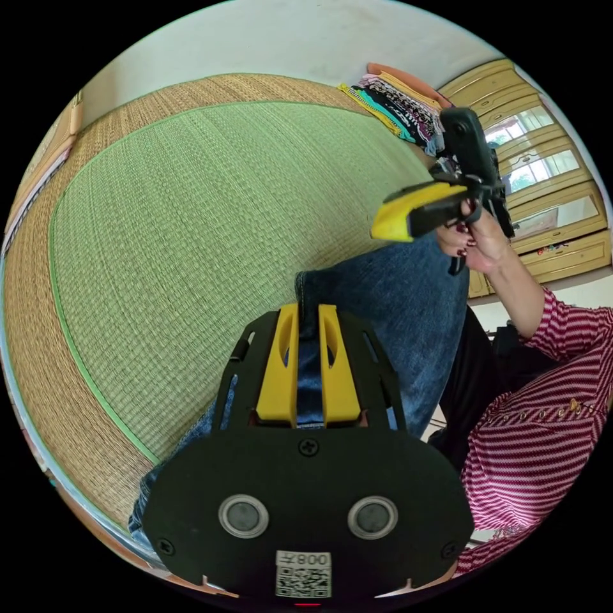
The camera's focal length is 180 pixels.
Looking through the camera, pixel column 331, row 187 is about 25.8 centimeters away.
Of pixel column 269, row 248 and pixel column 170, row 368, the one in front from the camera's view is pixel column 170, row 368.
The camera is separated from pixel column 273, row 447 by 4.7 centimeters.
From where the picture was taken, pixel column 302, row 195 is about 23.1 centimeters away.
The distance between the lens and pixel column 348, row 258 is 22.8 centimeters.
